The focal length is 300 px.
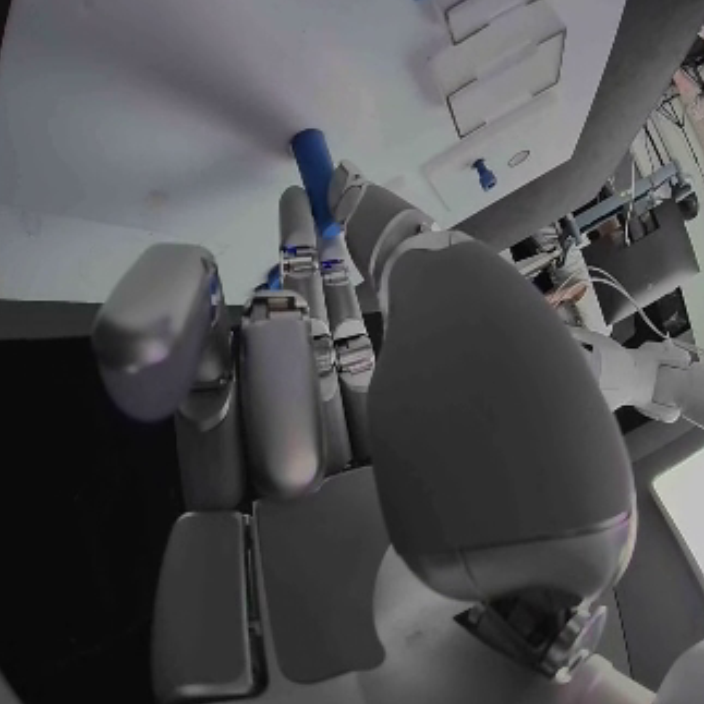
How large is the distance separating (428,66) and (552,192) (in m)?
0.381

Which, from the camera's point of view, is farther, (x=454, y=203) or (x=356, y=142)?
(x=454, y=203)

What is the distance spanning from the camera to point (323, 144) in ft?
0.401

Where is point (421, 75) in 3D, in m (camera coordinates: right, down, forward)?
(0.031, -0.107, 0.112)

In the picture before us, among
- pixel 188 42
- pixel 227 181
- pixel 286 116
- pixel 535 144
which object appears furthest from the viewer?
pixel 535 144

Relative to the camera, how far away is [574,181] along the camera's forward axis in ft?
1.119

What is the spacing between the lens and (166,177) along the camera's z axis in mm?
114

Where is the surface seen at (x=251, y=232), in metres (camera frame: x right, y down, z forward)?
(-0.070, -0.063, 0.189)

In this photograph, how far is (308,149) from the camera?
0.396ft

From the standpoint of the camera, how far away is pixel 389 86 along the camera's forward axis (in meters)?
0.114

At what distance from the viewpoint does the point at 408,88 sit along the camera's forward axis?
0.119 metres

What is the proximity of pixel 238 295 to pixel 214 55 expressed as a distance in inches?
8.01

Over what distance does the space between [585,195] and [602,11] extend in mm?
499

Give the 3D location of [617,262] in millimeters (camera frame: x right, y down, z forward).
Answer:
(1264, -297, 989)

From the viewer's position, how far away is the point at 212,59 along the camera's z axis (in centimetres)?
7.6

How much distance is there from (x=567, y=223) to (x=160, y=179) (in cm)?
146.6

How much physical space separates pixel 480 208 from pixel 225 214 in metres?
0.282

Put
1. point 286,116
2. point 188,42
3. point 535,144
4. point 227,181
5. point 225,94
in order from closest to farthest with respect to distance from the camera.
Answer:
point 188,42 < point 225,94 < point 286,116 < point 227,181 < point 535,144

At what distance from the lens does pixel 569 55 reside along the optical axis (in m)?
0.106

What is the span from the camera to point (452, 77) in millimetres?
100

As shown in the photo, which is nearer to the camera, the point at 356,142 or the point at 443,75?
the point at 443,75

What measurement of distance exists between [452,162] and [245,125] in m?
0.148

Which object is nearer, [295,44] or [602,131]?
[295,44]
